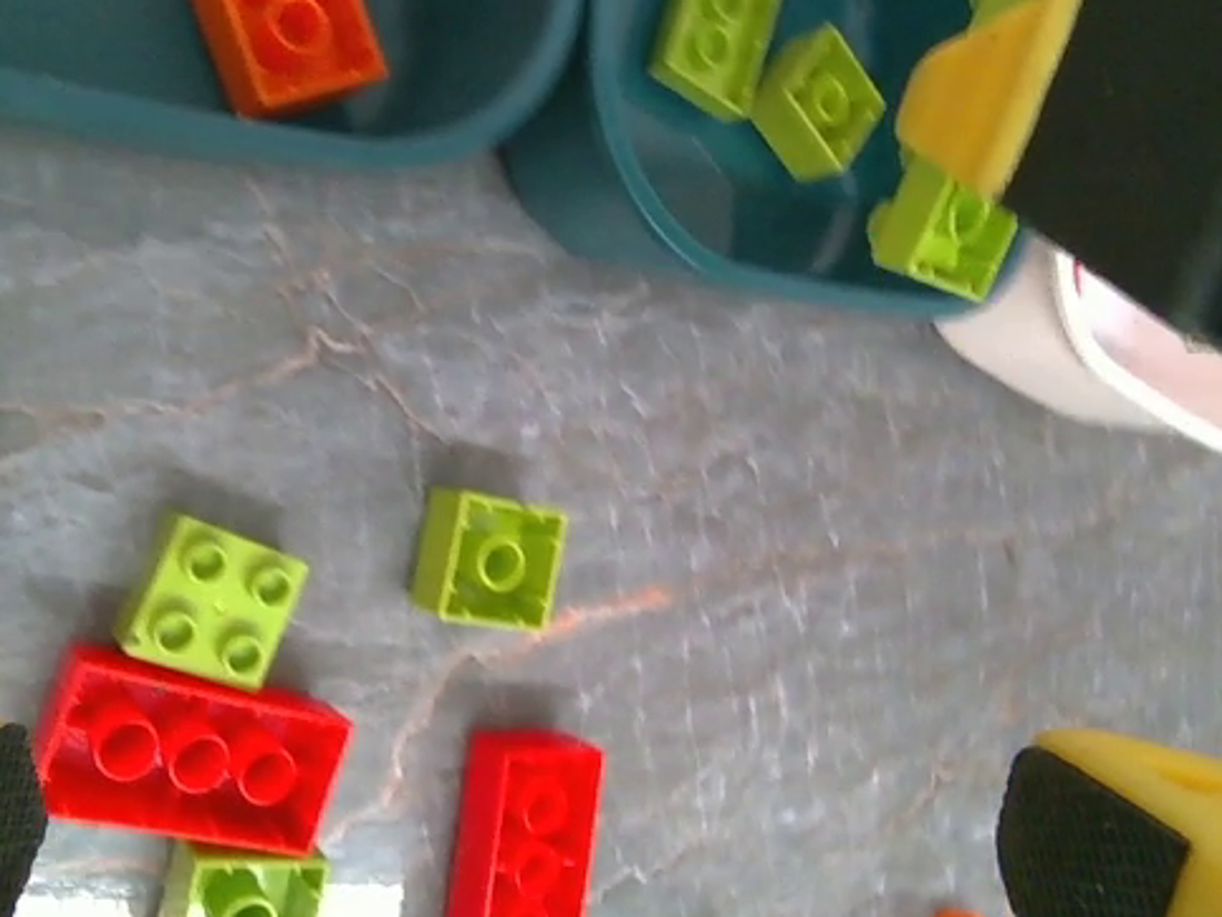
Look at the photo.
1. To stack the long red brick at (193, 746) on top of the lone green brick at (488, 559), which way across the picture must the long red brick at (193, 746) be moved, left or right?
Right.
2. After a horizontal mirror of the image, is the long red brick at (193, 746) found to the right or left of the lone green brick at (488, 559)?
Right.
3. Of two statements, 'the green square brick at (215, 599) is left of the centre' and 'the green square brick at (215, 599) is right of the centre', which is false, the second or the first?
The second.
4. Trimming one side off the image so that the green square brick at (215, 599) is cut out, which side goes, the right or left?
Left.
